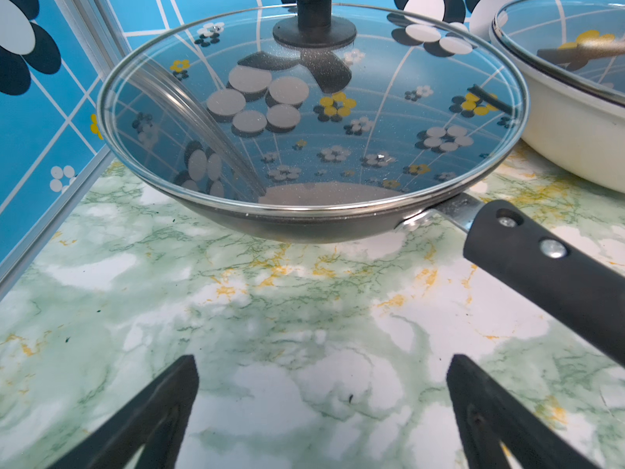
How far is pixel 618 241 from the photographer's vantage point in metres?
0.208

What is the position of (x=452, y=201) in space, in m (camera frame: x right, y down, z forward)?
(0.072, -0.016, 0.133)

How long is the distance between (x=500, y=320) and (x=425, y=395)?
73 millimetres

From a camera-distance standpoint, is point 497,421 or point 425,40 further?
point 425,40

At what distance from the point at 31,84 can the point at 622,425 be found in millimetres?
545

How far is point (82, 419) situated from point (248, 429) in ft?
0.309

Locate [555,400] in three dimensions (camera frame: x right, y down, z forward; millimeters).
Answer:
(138, 88, 150)

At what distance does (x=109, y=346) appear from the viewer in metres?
0.176

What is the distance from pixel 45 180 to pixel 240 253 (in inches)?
10.37

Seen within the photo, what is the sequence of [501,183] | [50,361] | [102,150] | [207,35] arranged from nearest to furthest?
[50,361] → [207,35] → [501,183] → [102,150]

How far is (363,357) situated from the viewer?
0.167m

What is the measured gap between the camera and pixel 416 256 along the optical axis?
0.206 metres

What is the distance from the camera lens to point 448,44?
0.189m

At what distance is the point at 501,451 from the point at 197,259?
20.2 cm

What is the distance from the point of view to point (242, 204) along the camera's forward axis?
115mm

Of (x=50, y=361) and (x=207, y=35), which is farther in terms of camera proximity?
(x=207, y=35)

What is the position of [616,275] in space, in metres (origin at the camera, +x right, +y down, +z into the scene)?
(0.108, 0.014, 0.091)

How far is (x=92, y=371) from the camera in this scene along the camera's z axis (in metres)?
0.168

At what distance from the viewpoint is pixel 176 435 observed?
0.086m

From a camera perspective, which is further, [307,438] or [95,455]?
[307,438]

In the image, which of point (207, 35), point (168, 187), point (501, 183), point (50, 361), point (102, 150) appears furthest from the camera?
point (102, 150)

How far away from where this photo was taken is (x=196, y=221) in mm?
234

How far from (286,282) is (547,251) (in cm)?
14.9
